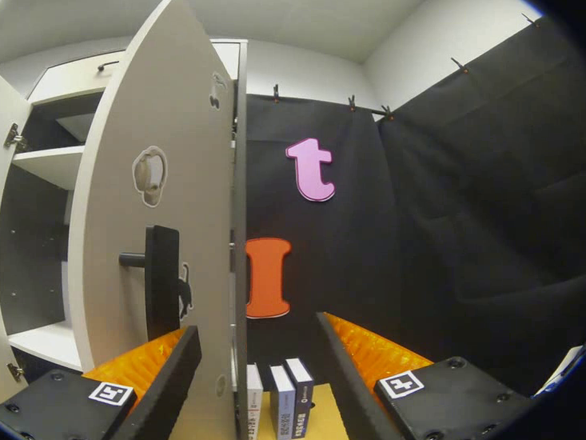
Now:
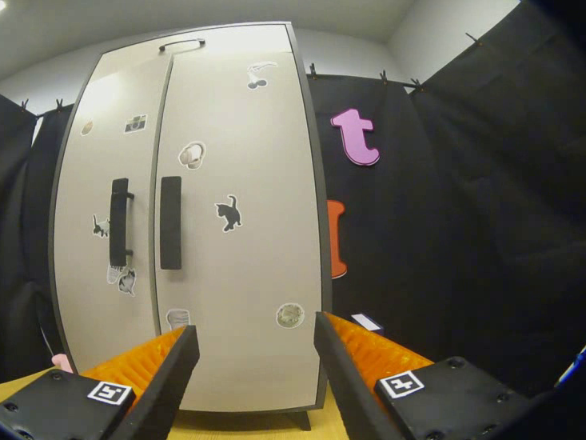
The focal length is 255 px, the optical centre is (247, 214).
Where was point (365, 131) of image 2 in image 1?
[323, 163]
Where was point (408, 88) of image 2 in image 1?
[377, 115]
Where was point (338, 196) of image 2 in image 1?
[284, 234]
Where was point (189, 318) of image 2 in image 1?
hidden
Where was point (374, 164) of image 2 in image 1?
[328, 200]
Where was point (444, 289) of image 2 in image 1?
[395, 328]
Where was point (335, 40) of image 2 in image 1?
[308, 59]
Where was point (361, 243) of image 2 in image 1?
[306, 284]
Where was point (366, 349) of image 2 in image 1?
on the gripper
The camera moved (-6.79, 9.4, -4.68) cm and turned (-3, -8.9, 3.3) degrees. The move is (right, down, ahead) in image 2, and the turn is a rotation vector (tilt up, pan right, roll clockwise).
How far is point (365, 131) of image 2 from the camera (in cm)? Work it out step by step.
In image 1: (323, 163)
Lens distortion: too large to triangulate
Depth by eye ~ 93.5 cm
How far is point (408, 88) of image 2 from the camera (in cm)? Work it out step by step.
In image 1: (377, 115)
Lens distortion: too large to triangulate
Depth by eye ~ 102.1 cm
